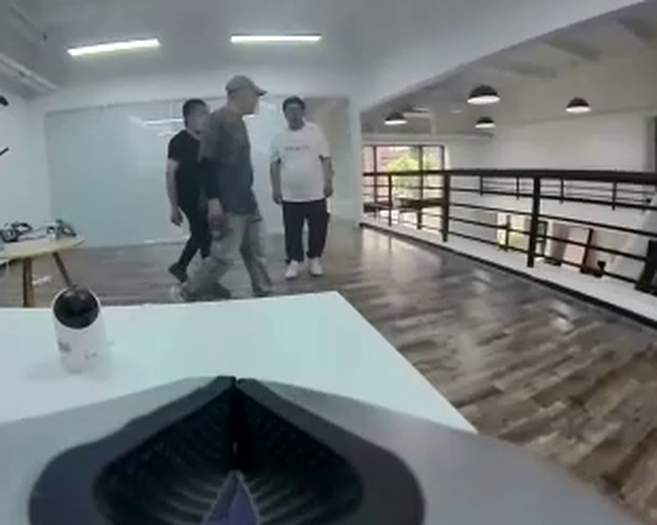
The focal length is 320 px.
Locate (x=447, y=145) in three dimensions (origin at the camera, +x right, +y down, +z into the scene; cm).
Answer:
(202.1, -186.3, 518.4)

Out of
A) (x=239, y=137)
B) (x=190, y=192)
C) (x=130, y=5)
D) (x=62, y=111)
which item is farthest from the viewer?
(x=62, y=111)

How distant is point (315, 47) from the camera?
14.019ft

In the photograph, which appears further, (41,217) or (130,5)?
(41,217)

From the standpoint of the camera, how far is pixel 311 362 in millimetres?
422

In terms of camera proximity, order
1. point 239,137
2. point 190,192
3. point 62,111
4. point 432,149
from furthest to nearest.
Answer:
point 432,149 > point 62,111 > point 190,192 > point 239,137

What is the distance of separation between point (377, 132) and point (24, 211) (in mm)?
5292

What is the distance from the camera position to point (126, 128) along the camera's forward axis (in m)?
3.536

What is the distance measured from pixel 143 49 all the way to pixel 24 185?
252.3cm

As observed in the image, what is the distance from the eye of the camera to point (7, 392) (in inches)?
10.08

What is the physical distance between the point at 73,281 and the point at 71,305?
9.688ft

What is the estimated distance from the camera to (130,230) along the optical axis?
386.9 centimetres

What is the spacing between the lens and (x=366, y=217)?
522.5 centimetres

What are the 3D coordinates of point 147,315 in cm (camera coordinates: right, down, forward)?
(-31.9, 10.4, 51.7)

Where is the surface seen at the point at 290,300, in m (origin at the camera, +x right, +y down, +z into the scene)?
(-0.072, 0.075, 0.624)

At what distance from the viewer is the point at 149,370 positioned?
364 mm

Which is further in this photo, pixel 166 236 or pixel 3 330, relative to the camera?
pixel 166 236

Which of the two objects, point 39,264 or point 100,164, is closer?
point 39,264

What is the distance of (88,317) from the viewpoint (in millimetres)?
332

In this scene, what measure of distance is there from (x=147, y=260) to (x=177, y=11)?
320.4 centimetres

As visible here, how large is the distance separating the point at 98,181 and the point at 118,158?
433mm

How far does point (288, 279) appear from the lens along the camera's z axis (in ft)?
9.324

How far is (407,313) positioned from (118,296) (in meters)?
2.193
